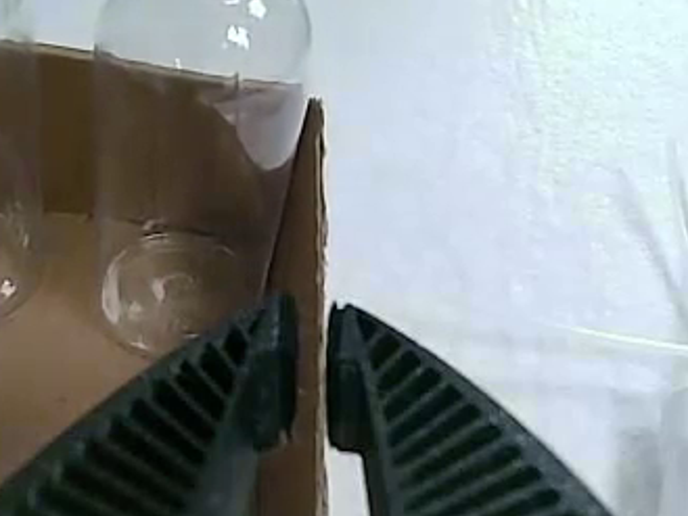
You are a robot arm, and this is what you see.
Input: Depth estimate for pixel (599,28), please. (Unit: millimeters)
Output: 402 millimeters
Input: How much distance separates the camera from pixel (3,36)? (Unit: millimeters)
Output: 184 millimeters
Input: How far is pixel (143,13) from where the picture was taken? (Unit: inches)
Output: 6.9 inches
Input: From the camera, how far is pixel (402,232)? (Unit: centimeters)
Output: 29.5 centimeters
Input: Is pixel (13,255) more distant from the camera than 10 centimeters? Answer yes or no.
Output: Yes
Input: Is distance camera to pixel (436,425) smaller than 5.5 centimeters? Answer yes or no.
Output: No
